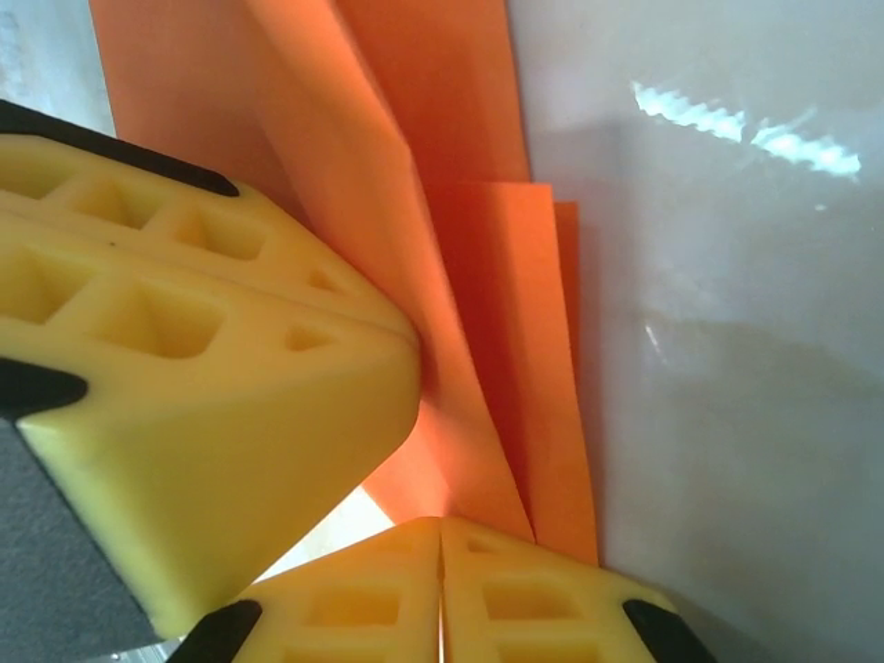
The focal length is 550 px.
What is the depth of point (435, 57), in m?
0.068
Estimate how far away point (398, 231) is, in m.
0.076
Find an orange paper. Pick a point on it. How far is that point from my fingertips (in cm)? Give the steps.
Where the fingertips would meet: at (446, 542), depth ~ 9.3 cm
Orange paper: at (495, 228), depth ~ 6.8 cm
Forward = object depth - fingertip depth = 6.8 - 9.3 = -2.5 cm
Right of the fingertips ~ 0.6 cm
Down from the fingertips ~ -4.9 cm
Straight-line distance = sqrt(forward**2 + right**2 + down**2) = sqrt((-2.5)**2 + 0.6**2 + (-4.9)**2) = 5.5 cm
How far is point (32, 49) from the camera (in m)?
0.179
